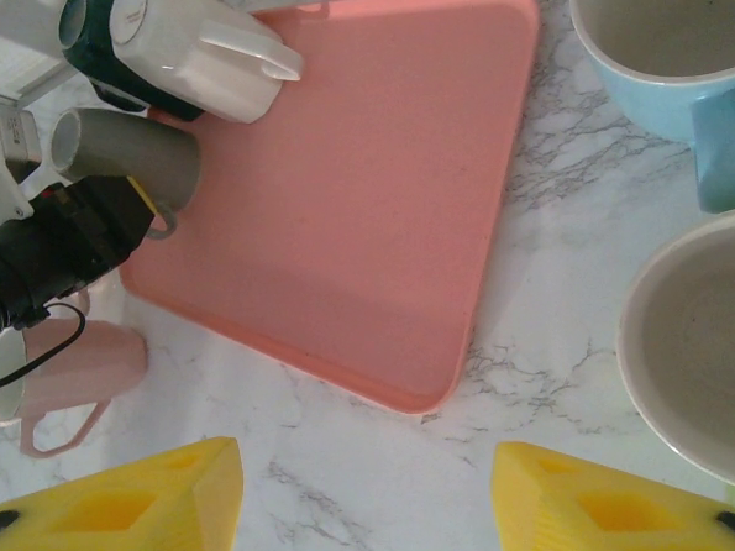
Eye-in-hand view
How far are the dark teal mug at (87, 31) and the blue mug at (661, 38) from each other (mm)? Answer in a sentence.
A straight line from the dark teal mug at (87, 31) to the blue mug at (661, 38) would be 380 millimeters long.

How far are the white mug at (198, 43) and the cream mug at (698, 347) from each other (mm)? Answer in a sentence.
A straight line from the white mug at (198, 43) to the cream mug at (698, 347) would be 349 millimeters long.

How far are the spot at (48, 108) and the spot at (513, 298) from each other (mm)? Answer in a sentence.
A straight line from the spot at (48, 108) to the spot at (513, 298) would be 680 millimeters long.

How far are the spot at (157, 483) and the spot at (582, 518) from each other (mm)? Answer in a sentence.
A straight line from the spot at (157, 483) to the spot at (582, 518) would be 60 millimeters long.

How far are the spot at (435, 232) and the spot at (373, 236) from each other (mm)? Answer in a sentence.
A straight line from the spot at (435, 232) to the spot at (373, 236) would be 47 millimeters long.

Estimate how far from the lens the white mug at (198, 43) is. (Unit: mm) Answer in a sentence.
The camera sees the white mug at (198, 43) at a depth of 331 millimeters.

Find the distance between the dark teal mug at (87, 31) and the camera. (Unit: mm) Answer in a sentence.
Judging by eye, the dark teal mug at (87, 31) is 357 millimeters from the camera.

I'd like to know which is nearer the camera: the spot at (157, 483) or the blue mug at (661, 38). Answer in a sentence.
Weighing the spot at (157, 483) against the blue mug at (661, 38) for camera distance, the nearer is the spot at (157, 483).

